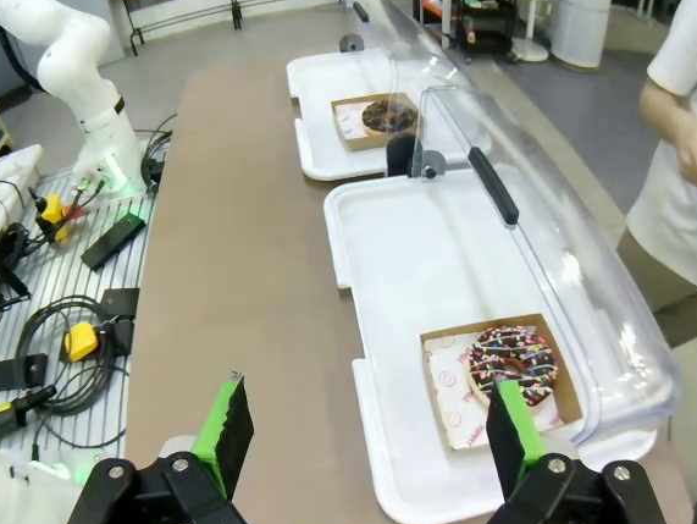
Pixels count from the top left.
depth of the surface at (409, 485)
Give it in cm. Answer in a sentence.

The z-distance from the camera to the surface at (409, 485) is 38.3 centimeters.

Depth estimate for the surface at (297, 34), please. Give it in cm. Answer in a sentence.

Judging by eye, the surface at (297, 34) is 331.5 centimeters from the camera.

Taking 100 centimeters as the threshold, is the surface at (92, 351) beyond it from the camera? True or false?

False.

